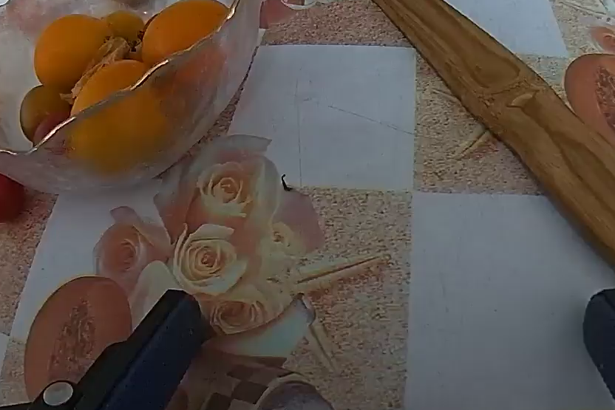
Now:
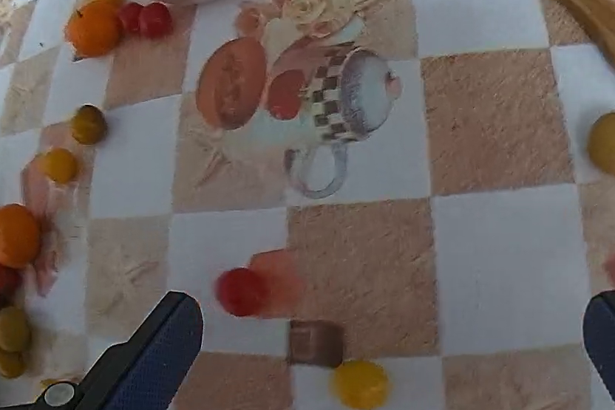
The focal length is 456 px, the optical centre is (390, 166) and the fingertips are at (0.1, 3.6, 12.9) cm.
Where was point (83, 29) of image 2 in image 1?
out of view
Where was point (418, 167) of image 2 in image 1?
out of view
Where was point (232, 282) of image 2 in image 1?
out of view
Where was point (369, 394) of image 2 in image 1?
out of view
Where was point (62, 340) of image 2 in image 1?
out of view
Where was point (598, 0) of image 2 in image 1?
out of view
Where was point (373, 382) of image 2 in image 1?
out of view
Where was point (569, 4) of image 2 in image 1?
out of view
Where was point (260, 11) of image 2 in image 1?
[141, 237]
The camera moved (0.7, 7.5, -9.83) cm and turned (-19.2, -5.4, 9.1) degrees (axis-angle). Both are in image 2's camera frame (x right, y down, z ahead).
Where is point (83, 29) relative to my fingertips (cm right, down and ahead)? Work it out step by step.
Match in image 1: out of view, so can't triangulate
Depth by eye ≈ 22.5 cm
Right of the camera ≈ -18.9 cm
Down from the camera ≈ -8.4 cm
From the fingertips = (right, down, depth) - fingertips = (-18.9, -8.4, 22.5) - (0.1, 3.6, 12.9) = (-19.0, -12.0, 9.6) cm
Would the fingertips close on that exact spot? no
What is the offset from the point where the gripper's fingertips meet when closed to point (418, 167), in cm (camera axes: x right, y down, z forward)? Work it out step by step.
Match in image 1: out of view, so can't triangulate
Depth by eye ≈ 19.5 cm
Right of the camera = (x - centre x) * depth / focal length = (418 - 390) * 19.5 / 456 = 1.2 cm
Down from the camera = (y - centre y) * depth / focal length = (167 - 166) * 19.5 / 456 = 0.0 cm
From the fingertips = (right, down, depth) - fingertips = (1.2, 0.0, 19.5) - (0.1, 3.6, 12.9) = (1.1, -3.6, 6.6) cm
Would the fingertips close on that exact spot? no
